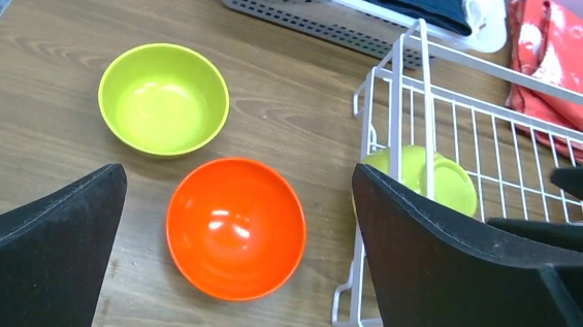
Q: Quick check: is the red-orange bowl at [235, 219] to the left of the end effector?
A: yep
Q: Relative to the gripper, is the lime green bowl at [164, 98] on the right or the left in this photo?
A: left
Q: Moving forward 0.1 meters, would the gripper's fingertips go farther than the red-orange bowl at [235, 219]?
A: yep
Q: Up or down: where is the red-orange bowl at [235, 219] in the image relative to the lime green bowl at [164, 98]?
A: down
